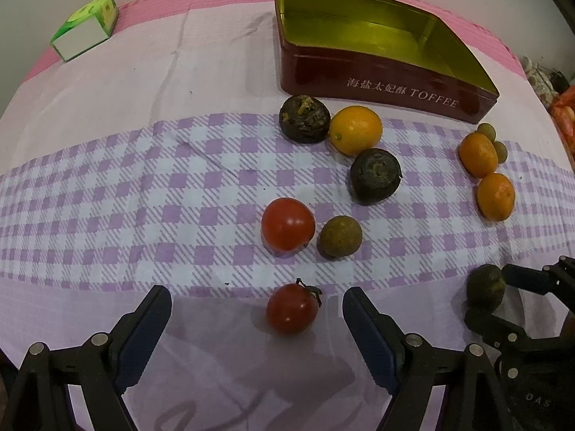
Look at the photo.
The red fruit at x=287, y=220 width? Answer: roughly 3.0 cm
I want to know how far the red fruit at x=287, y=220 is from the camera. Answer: It's 13.2 cm away.
